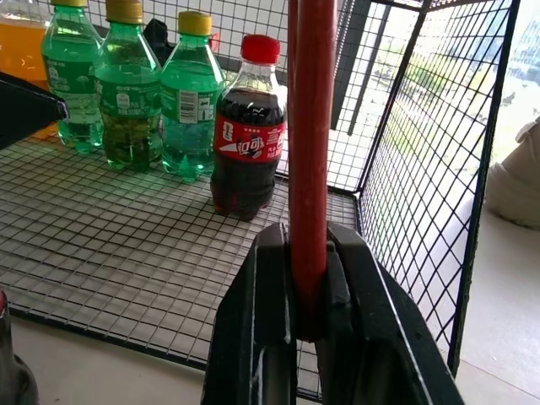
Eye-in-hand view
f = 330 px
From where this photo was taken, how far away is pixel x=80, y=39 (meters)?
Its depth is about 0.321 meters.
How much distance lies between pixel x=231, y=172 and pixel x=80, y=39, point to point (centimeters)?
Approximately 20.5 centimeters.
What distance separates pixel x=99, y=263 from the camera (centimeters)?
Looks like 23.8 centimeters.
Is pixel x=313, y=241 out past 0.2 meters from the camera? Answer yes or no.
No
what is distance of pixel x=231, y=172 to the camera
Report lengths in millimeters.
About 288 millimeters.
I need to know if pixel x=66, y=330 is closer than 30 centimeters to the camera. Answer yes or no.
Yes
